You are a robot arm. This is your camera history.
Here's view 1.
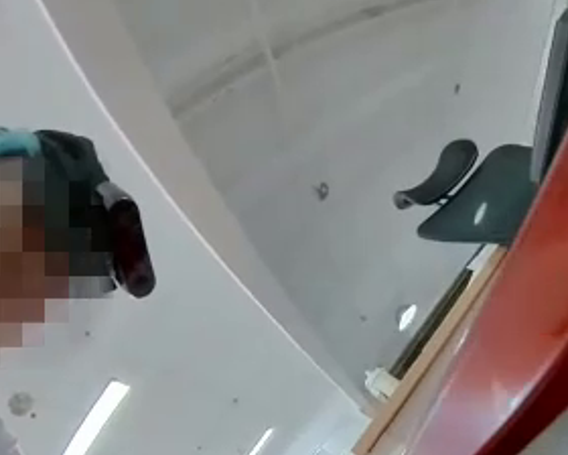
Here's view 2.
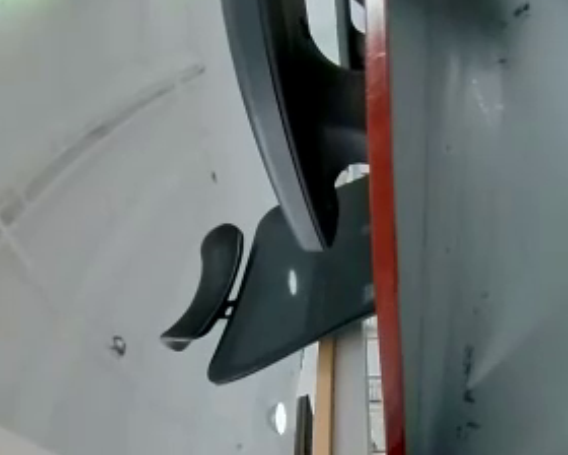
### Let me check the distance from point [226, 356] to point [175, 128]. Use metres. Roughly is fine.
About 5.0 m

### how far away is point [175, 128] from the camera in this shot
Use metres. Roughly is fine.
About 5.0 m

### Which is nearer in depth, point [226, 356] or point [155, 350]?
Point [226, 356]

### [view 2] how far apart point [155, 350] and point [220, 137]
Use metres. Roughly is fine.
About 3.8 m

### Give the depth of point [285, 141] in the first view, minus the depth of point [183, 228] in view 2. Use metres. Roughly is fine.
-1.4 m

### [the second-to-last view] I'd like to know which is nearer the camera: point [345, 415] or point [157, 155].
Point [157, 155]

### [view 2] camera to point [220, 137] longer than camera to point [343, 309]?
Yep

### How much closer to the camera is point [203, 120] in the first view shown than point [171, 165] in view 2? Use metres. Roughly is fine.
1.9 m

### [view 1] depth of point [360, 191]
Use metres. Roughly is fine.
About 4.6 m

